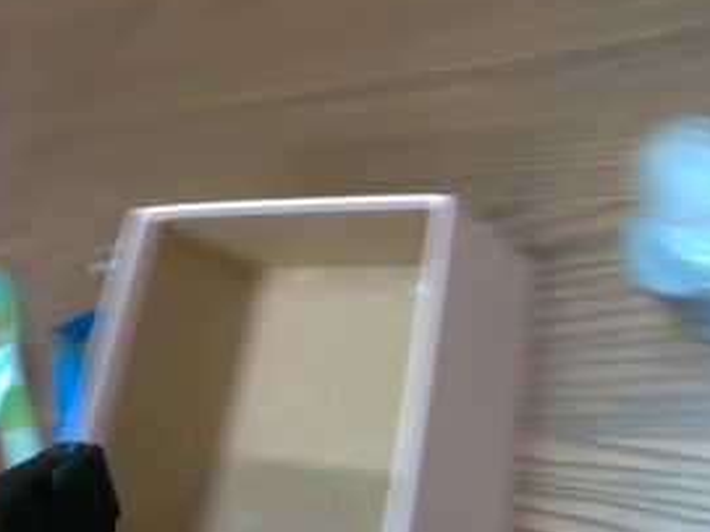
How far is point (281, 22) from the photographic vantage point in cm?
62.8

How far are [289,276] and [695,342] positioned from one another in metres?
0.251

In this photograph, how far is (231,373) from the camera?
52.0cm

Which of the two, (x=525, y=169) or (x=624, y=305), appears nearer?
(x=624, y=305)

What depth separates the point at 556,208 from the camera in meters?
0.452

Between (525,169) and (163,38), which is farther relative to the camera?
(163,38)

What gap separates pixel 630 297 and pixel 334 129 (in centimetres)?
23.8

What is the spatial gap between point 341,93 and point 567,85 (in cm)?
16.4

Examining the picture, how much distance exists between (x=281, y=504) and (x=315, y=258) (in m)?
0.135

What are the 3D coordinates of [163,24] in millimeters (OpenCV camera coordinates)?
(-151, -195, 705)

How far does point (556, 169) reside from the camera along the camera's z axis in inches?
18.08

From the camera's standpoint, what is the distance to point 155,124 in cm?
66.7

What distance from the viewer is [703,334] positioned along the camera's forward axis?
1.270ft

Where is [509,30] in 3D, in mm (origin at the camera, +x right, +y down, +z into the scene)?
(95, -146, 509)

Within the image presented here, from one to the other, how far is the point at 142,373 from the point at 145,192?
0.210 metres

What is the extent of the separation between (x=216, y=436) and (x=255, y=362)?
47mm

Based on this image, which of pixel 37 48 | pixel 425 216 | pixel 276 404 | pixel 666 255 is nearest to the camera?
pixel 666 255

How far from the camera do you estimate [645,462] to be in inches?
15.16

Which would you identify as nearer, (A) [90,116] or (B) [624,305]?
(B) [624,305]

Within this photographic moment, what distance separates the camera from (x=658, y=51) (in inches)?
17.55

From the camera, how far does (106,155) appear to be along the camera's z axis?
683mm

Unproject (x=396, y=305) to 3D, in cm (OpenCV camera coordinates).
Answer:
(2.5, 2.2, 48.9)

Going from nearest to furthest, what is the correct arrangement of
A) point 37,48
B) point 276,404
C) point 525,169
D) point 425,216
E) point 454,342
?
1. point 454,342
2. point 425,216
3. point 525,169
4. point 276,404
5. point 37,48
